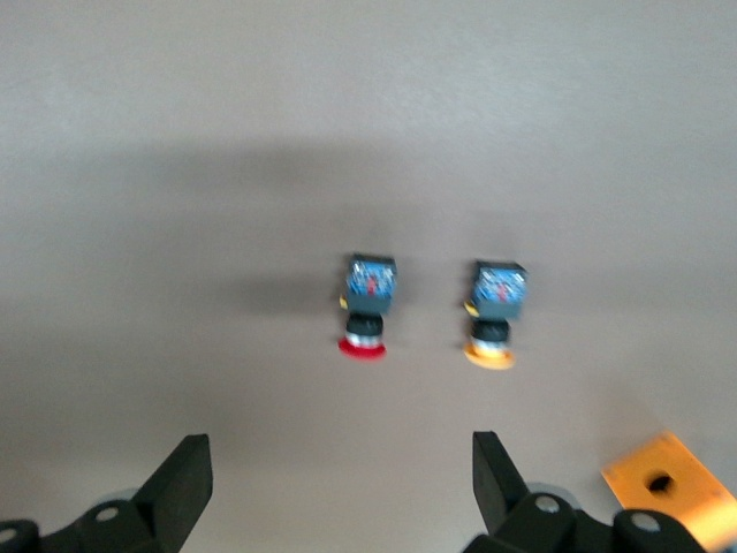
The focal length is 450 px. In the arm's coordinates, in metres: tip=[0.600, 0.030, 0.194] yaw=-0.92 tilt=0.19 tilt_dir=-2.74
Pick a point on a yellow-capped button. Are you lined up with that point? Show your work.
Yellow-capped button: at (496, 312)
Where the gripper would land: (364, 292)
Offset right in the image ≈ 0.096 m
Offset up in the image ≈ -0.016 m
Image right, in the arm's axes = (cos(yaw), sin(yaw)) = (cos(-0.92), sin(-0.92)) = (0.606, -0.796)
Image up, in the arm's axes = (-sin(yaw), cos(yaw)) = (0.796, 0.606)
Move = offset right × image right + offset up × image up = 0.096 × (0.606, -0.796) + (-0.016) × (0.796, 0.606) = (0.045, -0.086) m
Goal = tip + move = (0.600, 0.030) + (0.045, -0.086) = (0.645, -0.056) m
Length of the move = √(0.045² + (-0.086)²) = 0.097 m
Lined up (within 0.02 m)? 0.097 ≥ 0.02, so no
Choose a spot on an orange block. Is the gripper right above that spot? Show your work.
Orange block: at (666, 485)
Where the gripper would land: (364, 292)
Offset right in the image ≈ 0.243 m
Offset up in the image ≈ -0.163 m
Image right, in the arm's axes = (cos(yaw), sin(yaw)) = (cos(-0.92), sin(-0.92)) = (0.606, -0.796)
Image up, in the arm's axes = (-sin(yaw), cos(yaw)) = (0.796, 0.606)
Move = offset right × image right + offset up × image up = 0.243 × (0.606, -0.796) + (-0.163) × (0.796, 0.606) = (0.018, -0.292) m
Goal = tip + move = (0.600, 0.030) + (0.018, -0.292) = (0.618, -0.262) m
Length of the move = √(0.018² + (-0.292)²) = 0.293 m
Lined up (within 0.02 m)? 0.293 ≥ 0.02, so no
